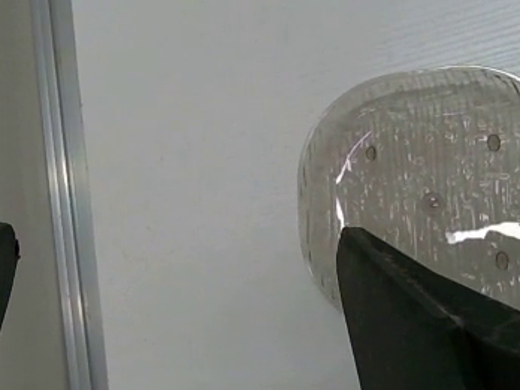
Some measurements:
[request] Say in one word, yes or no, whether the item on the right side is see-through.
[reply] Yes
[request] What's the range from the camera to the metal rail at [65, 196]? Answer in a sentence.
[reply] The depth is 51.0 centimetres.
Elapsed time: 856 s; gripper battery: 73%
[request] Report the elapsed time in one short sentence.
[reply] The elapsed time is 856 s.
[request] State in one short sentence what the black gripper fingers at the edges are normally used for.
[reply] They are normally used to grasp and hold objects.
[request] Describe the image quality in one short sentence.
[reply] The image is slightly soft and grainy, with muted colours.
[request] Give me the side offset to the metal rail at [65, 196], measured from the fingertips. Tell me briefly.
[reply] About 10.8 centimetres left.
[request] The spot at [444, 183], left or right of the fingertips, and how much? Tell me briefly.
[reply] Just about 14.2 centimetres right.
